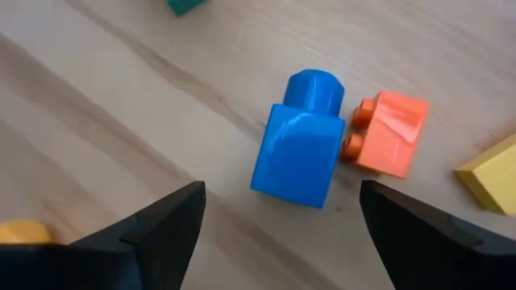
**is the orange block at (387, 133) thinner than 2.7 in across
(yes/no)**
Yes.

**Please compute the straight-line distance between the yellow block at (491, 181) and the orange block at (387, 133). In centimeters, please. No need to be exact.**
About 5 cm apart.

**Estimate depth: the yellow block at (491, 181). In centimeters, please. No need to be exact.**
Maybe 11 cm.

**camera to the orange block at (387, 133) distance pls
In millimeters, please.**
The orange block at (387, 133) sits about 105 mm away.

